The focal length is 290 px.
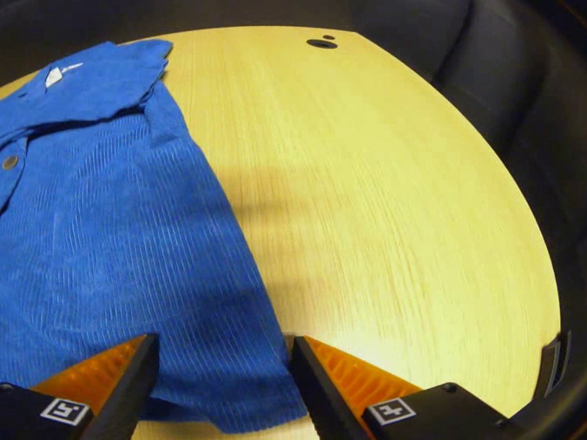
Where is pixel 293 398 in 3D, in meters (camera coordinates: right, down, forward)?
(0.008, 0.104, 0.119)

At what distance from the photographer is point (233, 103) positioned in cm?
25.8

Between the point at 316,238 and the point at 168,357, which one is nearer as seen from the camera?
the point at 168,357

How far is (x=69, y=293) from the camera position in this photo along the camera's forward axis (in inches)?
4.85

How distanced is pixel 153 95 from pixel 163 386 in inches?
11.88

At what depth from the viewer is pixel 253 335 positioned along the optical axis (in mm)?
133

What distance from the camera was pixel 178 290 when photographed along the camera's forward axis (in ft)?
0.457

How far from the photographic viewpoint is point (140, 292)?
13.4 cm

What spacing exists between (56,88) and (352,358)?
0.524 m

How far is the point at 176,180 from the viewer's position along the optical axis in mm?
182

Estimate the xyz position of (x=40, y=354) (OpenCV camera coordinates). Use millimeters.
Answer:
(-143, 93, 94)

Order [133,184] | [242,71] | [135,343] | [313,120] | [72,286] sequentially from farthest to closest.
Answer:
[242,71] > [313,120] > [133,184] > [72,286] > [135,343]

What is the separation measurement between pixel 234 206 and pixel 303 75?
0.245 meters

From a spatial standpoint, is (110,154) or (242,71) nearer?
(110,154)

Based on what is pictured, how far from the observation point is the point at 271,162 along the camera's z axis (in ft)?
0.697

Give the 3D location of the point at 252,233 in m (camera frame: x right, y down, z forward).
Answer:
(-0.026, 0.009, 0.174)

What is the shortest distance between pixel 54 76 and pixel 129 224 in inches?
16.99

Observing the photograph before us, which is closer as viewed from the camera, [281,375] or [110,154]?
[281,375]

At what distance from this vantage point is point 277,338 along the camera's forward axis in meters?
0.135

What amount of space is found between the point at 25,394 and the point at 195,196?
0.161 meters

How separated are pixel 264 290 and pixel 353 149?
0.159 meters

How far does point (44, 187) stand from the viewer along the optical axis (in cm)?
16.6

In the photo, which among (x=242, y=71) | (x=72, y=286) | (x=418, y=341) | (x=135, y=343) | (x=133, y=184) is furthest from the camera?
(x=242, y=71)
